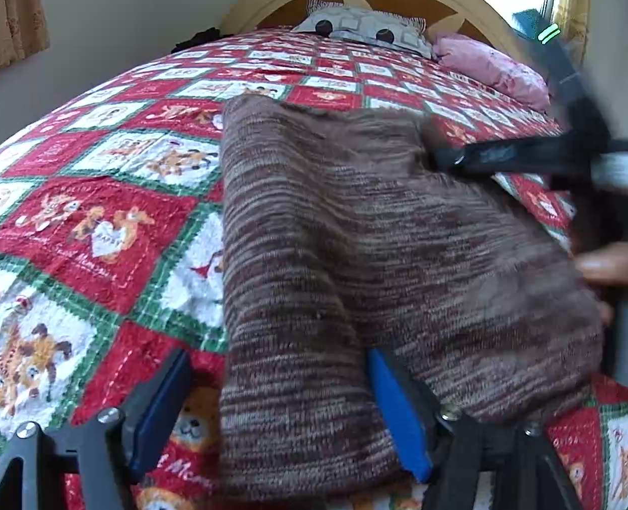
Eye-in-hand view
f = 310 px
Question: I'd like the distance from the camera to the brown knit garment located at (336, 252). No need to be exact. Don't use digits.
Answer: one hundred twenty-four millimetres

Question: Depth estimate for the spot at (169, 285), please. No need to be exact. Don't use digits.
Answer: one hundred thirty-six millimetres

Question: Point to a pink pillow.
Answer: (492, 69)

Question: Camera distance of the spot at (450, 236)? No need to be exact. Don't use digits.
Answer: one hundred fifty-four millimetres

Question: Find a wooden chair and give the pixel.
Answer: not in frame

